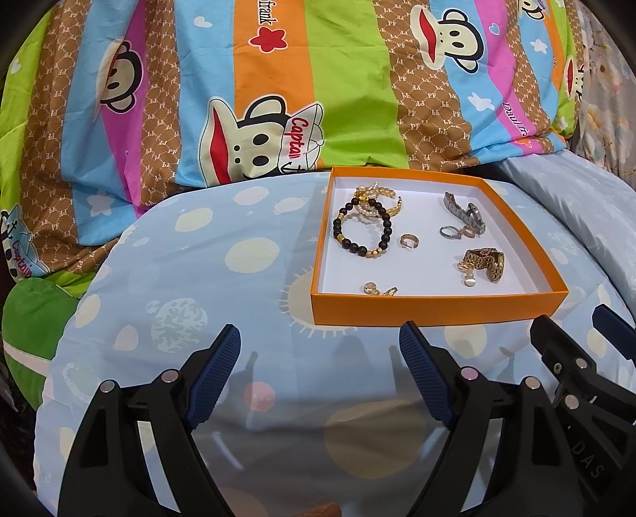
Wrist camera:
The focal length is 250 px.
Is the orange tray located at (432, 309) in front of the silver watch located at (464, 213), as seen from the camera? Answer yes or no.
yes

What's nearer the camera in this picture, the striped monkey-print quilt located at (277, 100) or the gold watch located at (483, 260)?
the gold watch

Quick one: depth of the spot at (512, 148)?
33.9 cm

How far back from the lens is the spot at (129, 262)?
22.2 cm

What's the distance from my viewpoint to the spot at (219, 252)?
22.2 cm

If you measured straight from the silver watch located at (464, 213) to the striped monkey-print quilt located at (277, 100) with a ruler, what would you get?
32.5 cm

